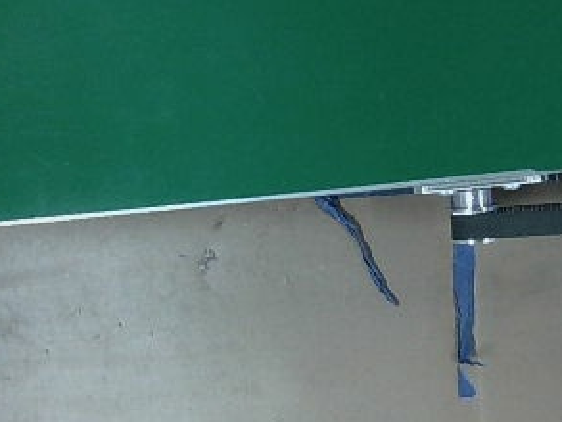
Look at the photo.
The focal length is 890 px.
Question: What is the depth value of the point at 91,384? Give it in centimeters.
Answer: About 42.5 centimeters.

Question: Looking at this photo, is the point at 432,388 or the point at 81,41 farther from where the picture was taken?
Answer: The point at 432,388.

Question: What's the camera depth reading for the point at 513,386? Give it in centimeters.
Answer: About 40.2 centimeters.

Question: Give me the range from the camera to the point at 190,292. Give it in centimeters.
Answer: About 41.4 centimeters.

